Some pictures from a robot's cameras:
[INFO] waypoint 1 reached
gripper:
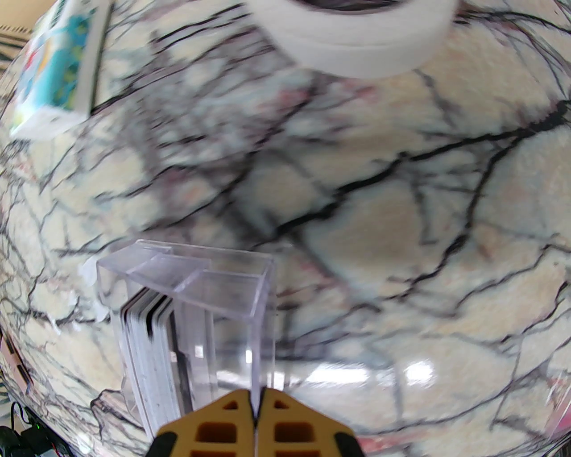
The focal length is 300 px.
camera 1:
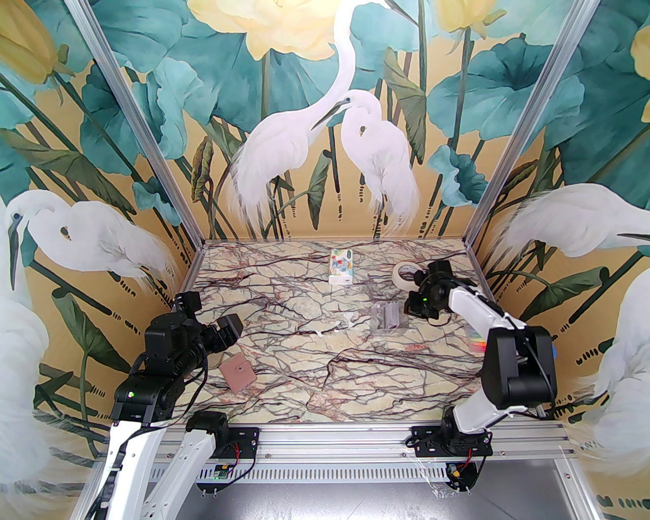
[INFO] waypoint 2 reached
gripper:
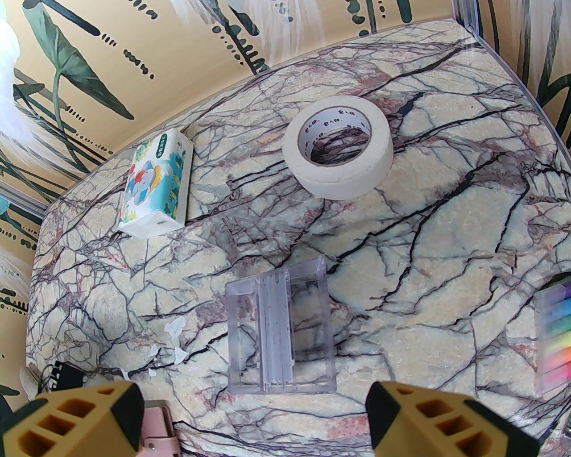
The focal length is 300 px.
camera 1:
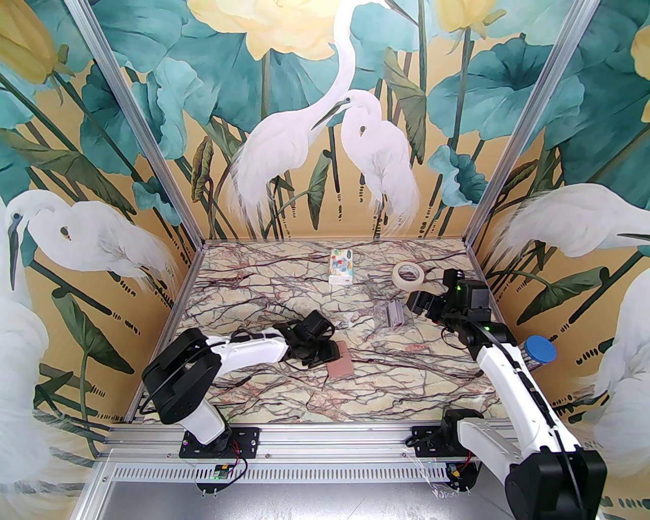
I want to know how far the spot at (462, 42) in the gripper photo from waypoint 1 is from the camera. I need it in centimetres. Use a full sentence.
The range from the camera to the spot at (462, 42) in the gripper photo from waypoint 1 is 10.7 cm.
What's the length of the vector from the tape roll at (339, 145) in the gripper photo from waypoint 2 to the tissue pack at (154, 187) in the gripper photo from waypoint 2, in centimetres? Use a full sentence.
From the tape roll at (339, 145) in the gripper photo from waypoint 2 to the tissue pack at (154, 187) in the gripper photo from waypoint 2 it is 23.2 cm.
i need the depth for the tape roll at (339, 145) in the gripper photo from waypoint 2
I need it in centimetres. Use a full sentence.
Relative to the camera, the tape roll at (339, 145) in the gripper photo from waypoint 2 sits at a depth of 32.4 cm.
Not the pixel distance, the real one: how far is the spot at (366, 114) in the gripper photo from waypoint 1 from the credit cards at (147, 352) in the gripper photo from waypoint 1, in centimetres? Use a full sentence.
The straight-line distance between the spot at (366, 114) in the gripper photo from waypoint 1 and the credit cards at (147, 352) in the gripper photo from waypoint 1 is 14.4 cm.
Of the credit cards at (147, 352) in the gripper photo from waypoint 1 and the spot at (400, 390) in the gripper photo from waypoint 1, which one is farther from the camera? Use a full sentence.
Comparing the credit cards at (147, 352) in the gripper photo from waypoint 1 and the spot at (400, 390) in the gripper photo from waypoint 1, the more distant object is the spot at (400, 390) in the gripper photo from waypoint 1.
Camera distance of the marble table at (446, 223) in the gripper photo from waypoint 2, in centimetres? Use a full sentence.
Judging by eye, the marble table at (446, 223) in the gripper photo from waypoint 2 is 23.7 cm from the camera.
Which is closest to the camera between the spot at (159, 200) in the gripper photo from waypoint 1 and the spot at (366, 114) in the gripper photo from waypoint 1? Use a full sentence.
Of the spot at (159, 200) in the gripper photo from waypoint 1 and the spot at (366, 114) in the gripper photo from waypoint 1, the lower depth value goes to the spot at (366, 114) in the gripper photo from waypoint 1.
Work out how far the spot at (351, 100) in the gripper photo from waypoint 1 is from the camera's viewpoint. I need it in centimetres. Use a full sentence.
The depth of the spot at (351, 100) in the gripper photo from waypoint 1 is 13.7 cm.
